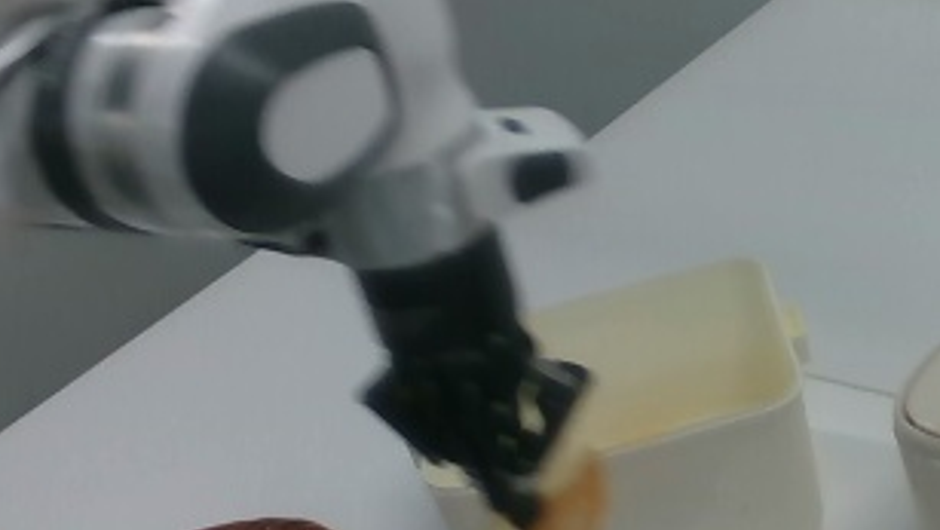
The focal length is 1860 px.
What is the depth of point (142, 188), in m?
0.759
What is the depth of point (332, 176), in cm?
77.0
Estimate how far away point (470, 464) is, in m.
0.961
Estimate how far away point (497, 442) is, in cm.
93.8
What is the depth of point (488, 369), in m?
0.919
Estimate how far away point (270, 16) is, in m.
0.759
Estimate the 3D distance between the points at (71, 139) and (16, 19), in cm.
8.5
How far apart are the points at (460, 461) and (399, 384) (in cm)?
5.1
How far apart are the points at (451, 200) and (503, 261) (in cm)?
5.8
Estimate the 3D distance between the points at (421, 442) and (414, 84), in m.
0.216
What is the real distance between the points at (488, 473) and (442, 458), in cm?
2.5
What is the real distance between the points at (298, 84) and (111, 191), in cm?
9.4
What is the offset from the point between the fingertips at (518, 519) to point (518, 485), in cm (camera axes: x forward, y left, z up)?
-2.5, -0.3, 2.0
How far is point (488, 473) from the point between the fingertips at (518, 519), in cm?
3.7
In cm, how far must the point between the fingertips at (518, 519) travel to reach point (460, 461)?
5.0
